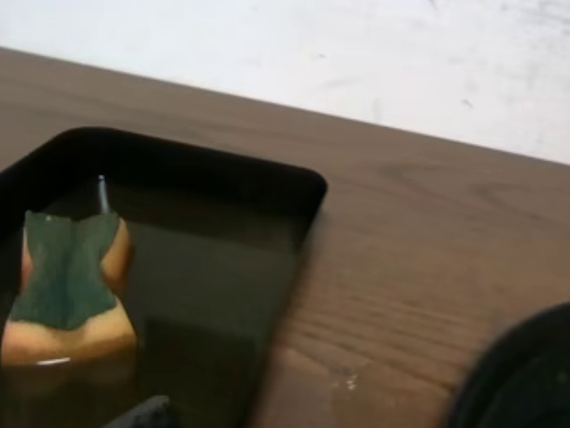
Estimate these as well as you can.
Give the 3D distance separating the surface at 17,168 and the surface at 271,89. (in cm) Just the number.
29.2
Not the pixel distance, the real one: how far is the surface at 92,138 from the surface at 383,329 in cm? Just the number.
24.5
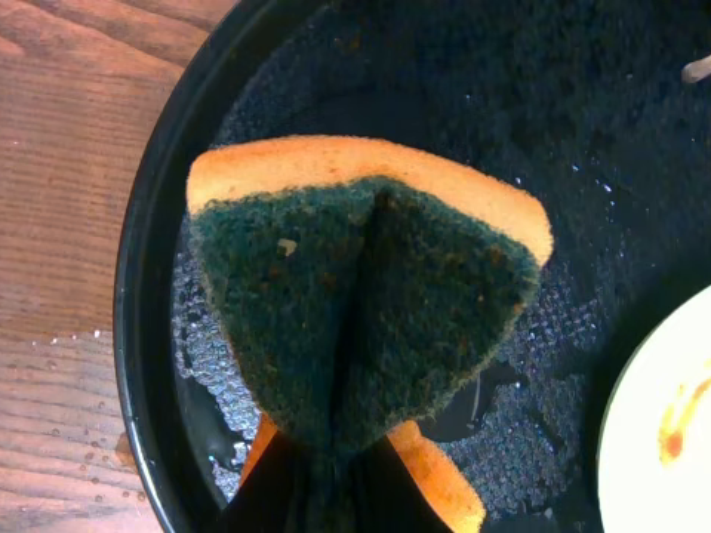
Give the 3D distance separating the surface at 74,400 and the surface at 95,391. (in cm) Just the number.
0.9
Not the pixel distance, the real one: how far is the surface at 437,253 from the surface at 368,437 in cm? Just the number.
3.0
